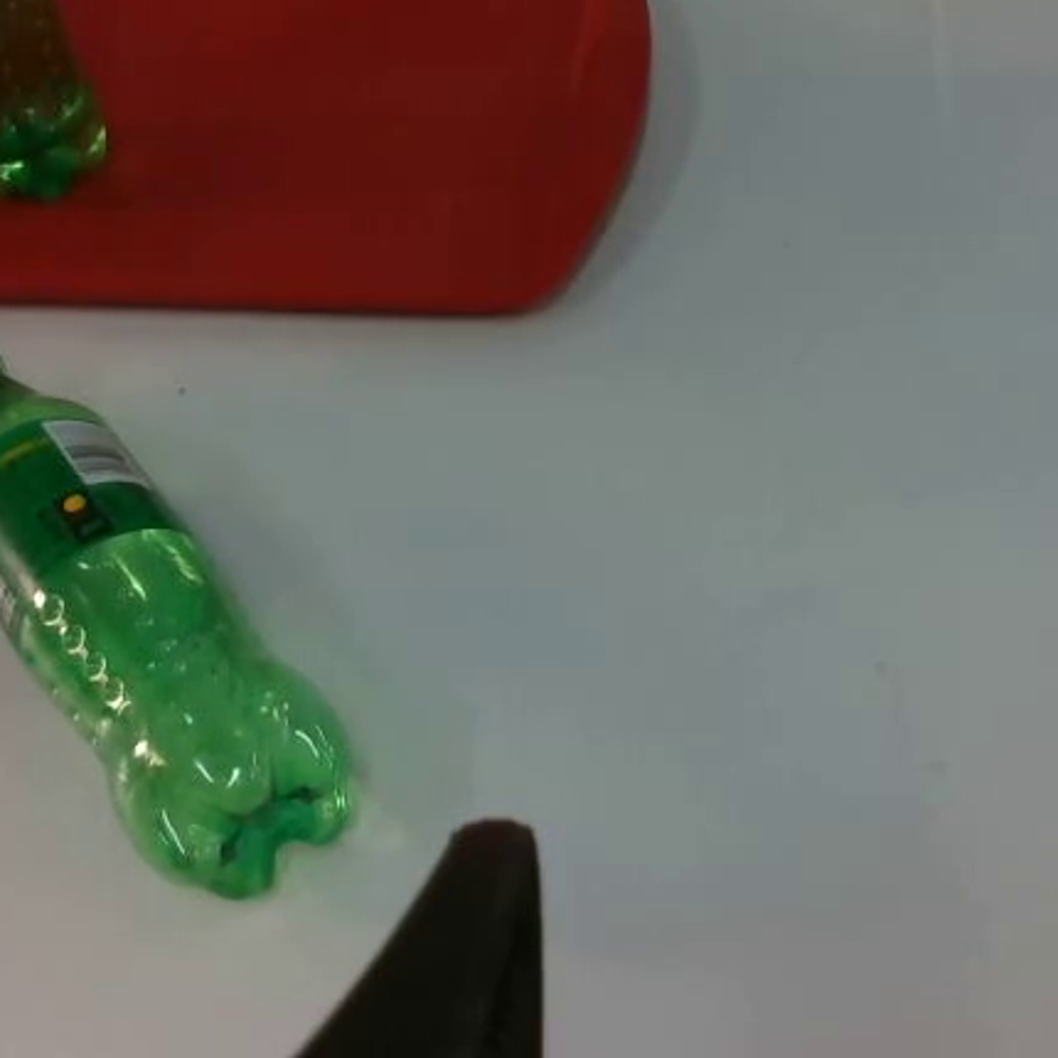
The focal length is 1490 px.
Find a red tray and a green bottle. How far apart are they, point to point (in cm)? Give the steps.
Red tray: at (362, 119), depth ≈ 65.3 cm
Green bottle: at (225, 759), depth ≈ 40.1 cm
Offset in the image plane ≈ 23.7 cm
Depth offset = 65.3 - 40.1 = 25.2 cm
Total distance = √(offset in the image plane² + depth offset²) = √(23.7² + 25.2²) = 34.6 cm
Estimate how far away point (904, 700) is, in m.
0.451
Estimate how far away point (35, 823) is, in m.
0.445
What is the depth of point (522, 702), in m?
0.460
